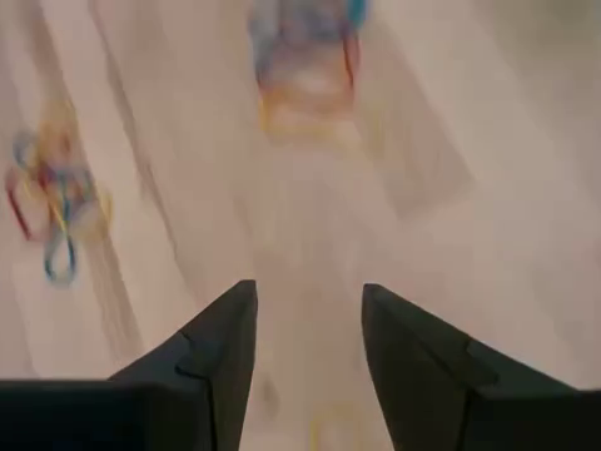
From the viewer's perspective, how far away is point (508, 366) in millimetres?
67

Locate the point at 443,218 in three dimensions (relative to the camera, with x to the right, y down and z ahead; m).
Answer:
(0.081, -0.004, 0.237)

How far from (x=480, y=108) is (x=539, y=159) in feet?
0.142

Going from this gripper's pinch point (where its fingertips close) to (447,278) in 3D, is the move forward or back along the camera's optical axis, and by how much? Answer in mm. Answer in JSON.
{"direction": "forward", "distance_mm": 122}

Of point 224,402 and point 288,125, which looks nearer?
point 224,402

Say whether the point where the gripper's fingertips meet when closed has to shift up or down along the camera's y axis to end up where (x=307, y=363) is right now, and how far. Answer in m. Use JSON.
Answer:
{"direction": "down", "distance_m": 0.063}

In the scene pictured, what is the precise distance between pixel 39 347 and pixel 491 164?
32.9 cm

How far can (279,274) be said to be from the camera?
0.832ft

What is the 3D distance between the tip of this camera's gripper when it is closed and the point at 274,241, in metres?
0.149

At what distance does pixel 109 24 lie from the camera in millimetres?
315

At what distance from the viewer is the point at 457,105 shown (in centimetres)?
24.5

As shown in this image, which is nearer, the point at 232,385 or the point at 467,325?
the point at 232,385

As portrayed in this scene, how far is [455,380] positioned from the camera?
6.4 cm

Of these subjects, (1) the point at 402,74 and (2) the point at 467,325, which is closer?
(2) the point at 467,325

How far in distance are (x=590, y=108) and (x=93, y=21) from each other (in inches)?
13.93

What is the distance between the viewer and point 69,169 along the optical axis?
30.3 centimetres

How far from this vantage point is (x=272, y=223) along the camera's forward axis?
0.851 ft

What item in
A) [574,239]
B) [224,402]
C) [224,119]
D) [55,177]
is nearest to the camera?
[224,402]

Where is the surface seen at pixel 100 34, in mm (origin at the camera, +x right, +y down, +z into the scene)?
(-161, -154, 316)

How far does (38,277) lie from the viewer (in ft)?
0.967

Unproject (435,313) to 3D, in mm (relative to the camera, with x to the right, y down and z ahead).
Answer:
(74, 49, 231)

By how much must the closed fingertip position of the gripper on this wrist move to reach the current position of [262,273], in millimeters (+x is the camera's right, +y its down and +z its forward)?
(-28, 11, 147)

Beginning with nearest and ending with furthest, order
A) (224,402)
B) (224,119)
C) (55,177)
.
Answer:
(224,402)
(224,119)
(55,177)

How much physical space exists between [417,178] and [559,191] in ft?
0.240

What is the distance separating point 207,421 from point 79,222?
0.285m

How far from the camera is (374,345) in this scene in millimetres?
98

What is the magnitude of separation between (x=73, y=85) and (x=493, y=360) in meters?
0.353
